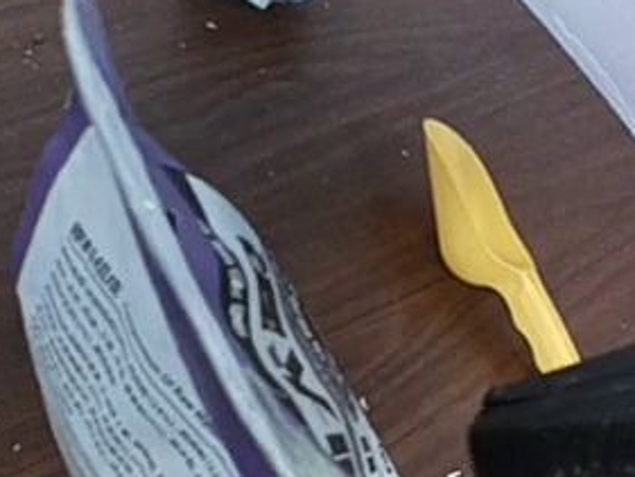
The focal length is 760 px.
[request] Next: the surface at (446, 417) or the surface at (251, 30), which is closer to the camera?
[reply] Going with the surface at (446, 417).
[request] Work out how far the surface at (584, 123) is from the surface at (251, 30).
[reply] Somewhere around 30.1 cm.
[request] Out of the surface at (315, 245) and the surface at (584, 123), which is closer in?
[reply] The surface at (315, 245), by the look of it.
[request] At what distance from the camera does the surface at (471, 163) appear?
[reply] I'd say 49.6 cm.
[request] What's the as-the-crow-flies distance from the surface at (595, 394) to the surface at (315, 245)?
[reply] Estimated: 36.8 cm.
[request] Guess how far the surface at (349, 75) is from the lens.
[reply] The depth is 57.2 cm.
[request] Along the viewing direction, how far away is the surface at (595, 394)?
[reply] 11.8 cm, roughly.
[request] How much is the distance from the surface at (471, 163) to the surface at (349, 75)?
[reply] Roughly 13.2 cm in a straight line.
